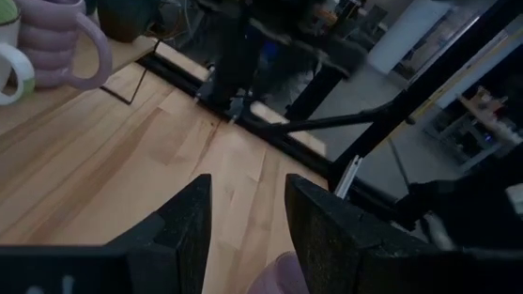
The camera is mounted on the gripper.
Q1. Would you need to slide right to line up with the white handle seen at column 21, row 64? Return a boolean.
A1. false

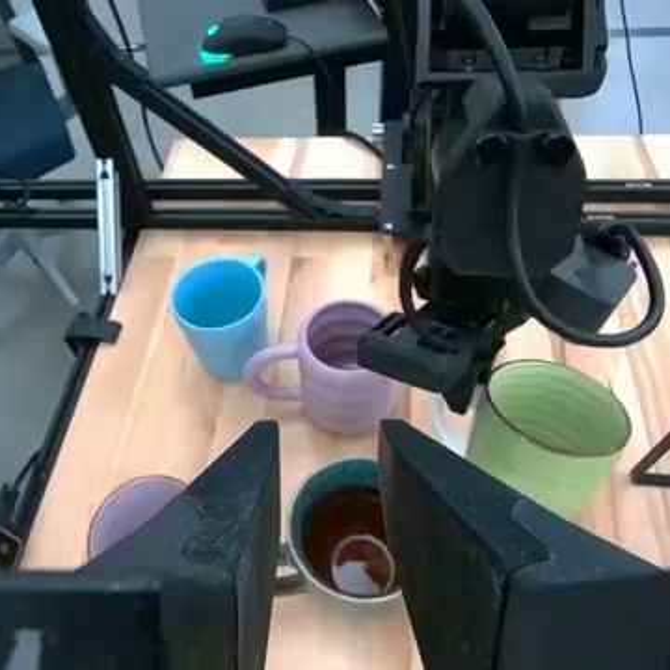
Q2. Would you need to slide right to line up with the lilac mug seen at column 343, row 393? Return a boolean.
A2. true

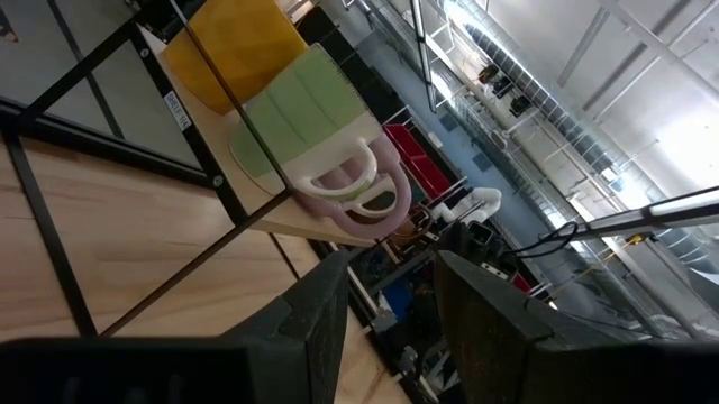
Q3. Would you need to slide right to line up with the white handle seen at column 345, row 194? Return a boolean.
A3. false

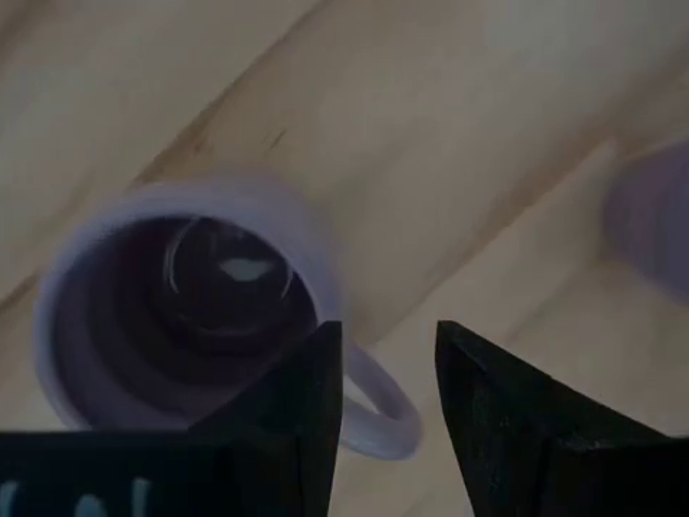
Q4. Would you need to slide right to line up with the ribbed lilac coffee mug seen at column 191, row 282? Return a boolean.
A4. false

